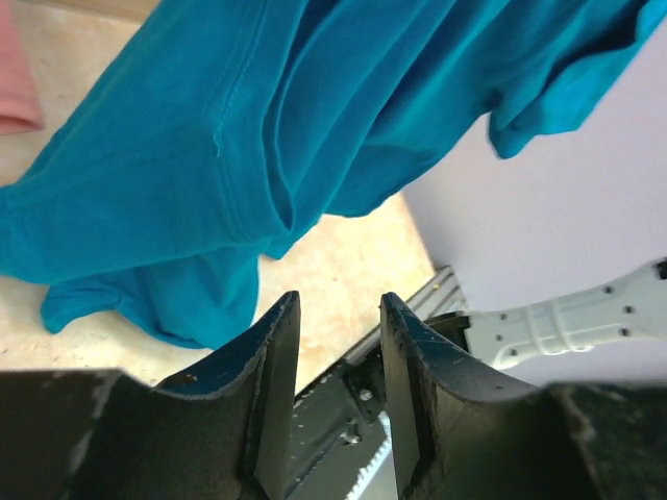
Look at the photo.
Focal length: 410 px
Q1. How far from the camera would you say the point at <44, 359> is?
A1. 10.7 inches

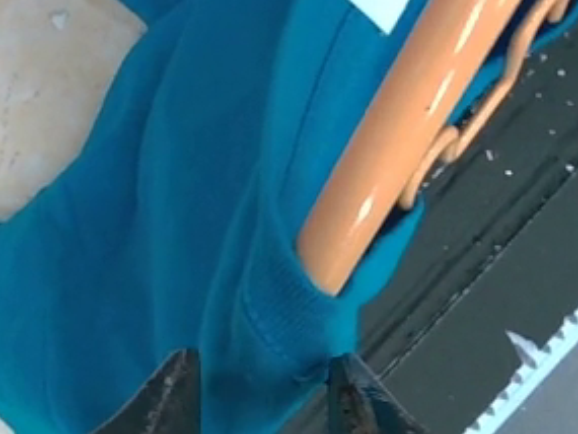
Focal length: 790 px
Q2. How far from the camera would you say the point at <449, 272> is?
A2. 16.1 inches

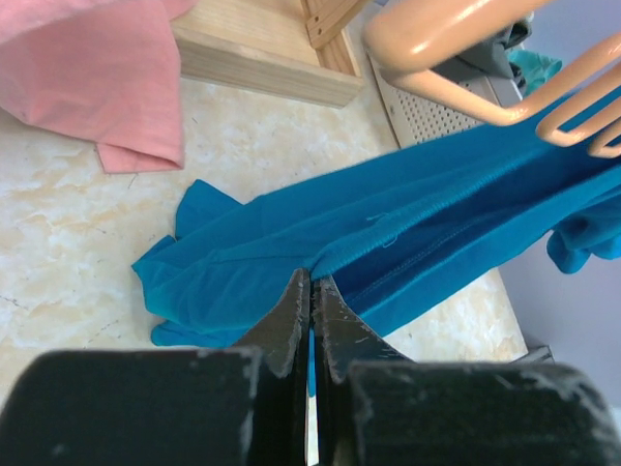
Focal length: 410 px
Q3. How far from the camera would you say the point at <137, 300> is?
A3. 13.2 inches

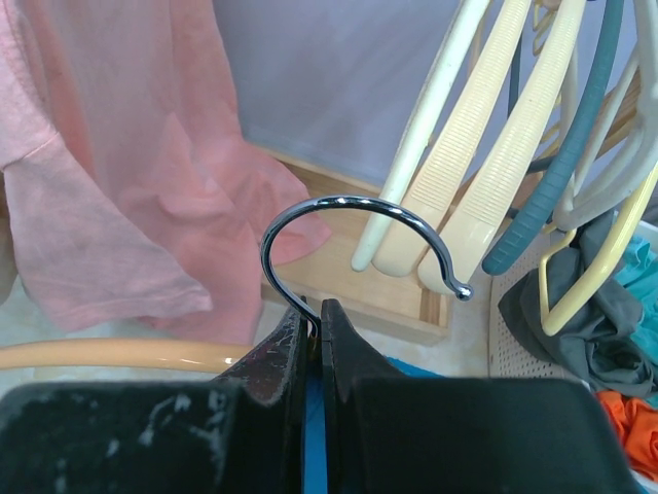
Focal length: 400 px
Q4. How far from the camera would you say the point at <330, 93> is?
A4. 26.4 inches

